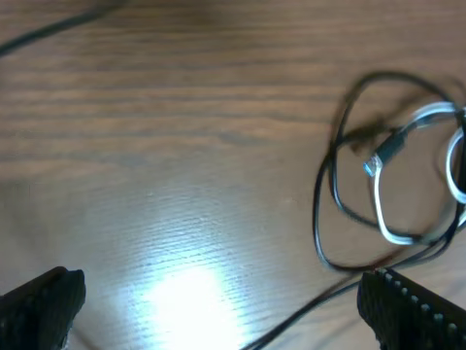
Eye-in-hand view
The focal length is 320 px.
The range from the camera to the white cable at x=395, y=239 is 29.7 centimeters.
